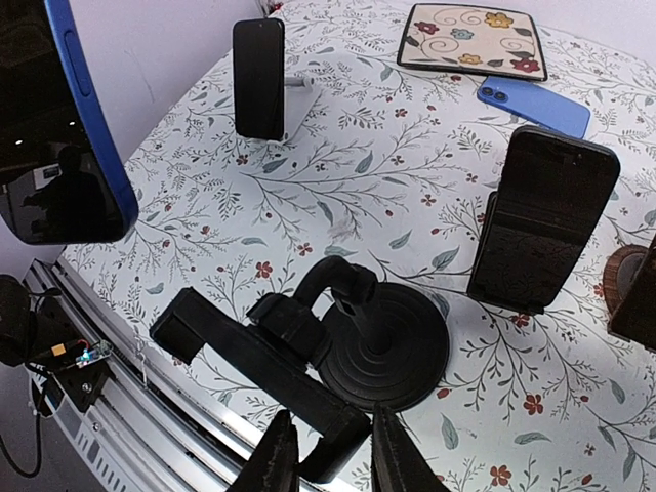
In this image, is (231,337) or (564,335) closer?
(231,337)

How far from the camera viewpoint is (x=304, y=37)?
1.813ft

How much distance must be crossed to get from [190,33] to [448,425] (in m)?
0.759

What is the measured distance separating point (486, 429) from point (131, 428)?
1.110 ft

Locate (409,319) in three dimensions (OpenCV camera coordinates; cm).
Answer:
(6.6, 6.2, 28.0)

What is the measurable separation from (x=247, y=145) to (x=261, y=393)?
1.008ft

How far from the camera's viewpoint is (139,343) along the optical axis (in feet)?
1.104

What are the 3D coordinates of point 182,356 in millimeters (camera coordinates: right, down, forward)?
(-50, 38, 107)

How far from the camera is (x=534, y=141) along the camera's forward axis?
0.548ft

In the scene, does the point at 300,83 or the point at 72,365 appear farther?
the point at 300,83

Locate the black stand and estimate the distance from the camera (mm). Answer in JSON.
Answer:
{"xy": [381, 354], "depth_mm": 271}

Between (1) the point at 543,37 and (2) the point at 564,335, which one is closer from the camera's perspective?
(2) the point at 564,335

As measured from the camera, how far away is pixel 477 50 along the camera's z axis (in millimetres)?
424

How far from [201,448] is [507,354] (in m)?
0.283

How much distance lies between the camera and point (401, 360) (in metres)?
0.266

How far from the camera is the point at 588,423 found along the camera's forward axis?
0.205 meters

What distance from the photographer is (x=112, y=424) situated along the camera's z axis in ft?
0.963

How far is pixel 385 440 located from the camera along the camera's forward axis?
0.238ft
